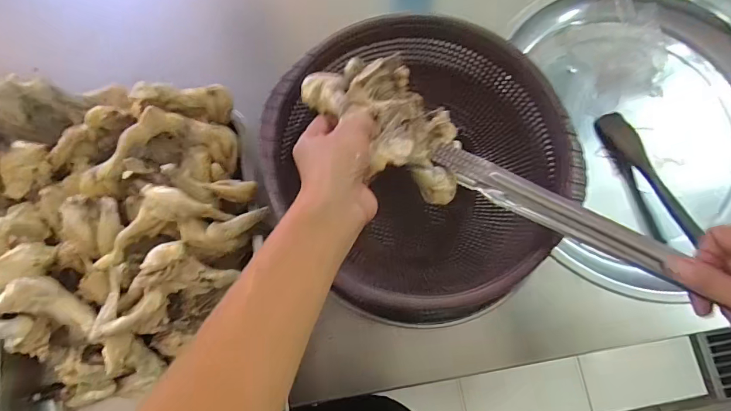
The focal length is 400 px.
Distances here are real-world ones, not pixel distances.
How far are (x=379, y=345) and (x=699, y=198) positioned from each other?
622mm

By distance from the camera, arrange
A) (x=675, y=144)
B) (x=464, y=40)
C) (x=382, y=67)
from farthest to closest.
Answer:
(x=675, y=144) → (x=464, y=40) → (x=382, y=67)

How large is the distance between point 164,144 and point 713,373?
1805 millimetres

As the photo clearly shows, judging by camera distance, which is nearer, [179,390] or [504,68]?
[179,390]

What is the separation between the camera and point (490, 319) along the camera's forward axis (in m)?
0.79

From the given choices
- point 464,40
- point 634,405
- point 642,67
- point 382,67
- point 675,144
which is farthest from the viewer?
point 634,405

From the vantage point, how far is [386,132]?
0.39 m

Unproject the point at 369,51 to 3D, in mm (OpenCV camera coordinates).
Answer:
(5, -185, 485)

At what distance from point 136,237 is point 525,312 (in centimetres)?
64.5

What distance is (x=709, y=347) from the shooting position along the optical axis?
1389 mm

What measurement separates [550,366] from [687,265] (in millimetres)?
1200

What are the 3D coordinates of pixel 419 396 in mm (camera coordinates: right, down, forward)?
(186, 654, 1385)

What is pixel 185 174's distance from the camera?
1.426 ft

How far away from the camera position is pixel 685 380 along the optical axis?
132.0 cm

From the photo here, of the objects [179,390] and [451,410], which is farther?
[451,410]

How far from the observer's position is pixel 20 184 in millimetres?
421

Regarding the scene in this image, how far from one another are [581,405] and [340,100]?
1383 mm

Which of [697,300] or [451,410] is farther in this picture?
[451,410]

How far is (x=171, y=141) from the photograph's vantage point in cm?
44.8

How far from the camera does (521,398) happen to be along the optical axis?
1326 mm

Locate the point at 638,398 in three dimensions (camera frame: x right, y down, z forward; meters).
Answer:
(0.862, 0.609, 1.275)

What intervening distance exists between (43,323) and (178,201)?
194 millimetres

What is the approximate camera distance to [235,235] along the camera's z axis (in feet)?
1.37
